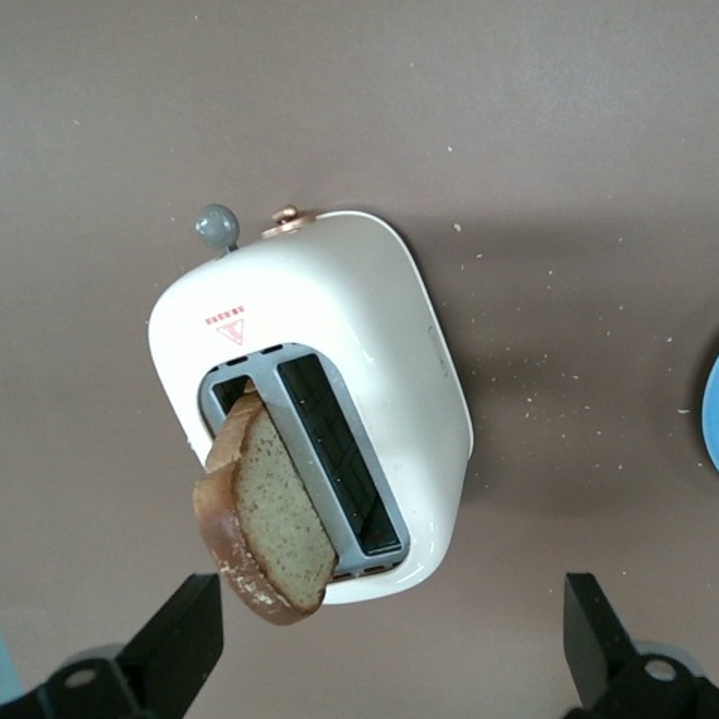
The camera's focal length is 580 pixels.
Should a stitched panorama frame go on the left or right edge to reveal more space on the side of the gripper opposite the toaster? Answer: right
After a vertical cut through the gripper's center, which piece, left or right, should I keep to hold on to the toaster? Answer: left
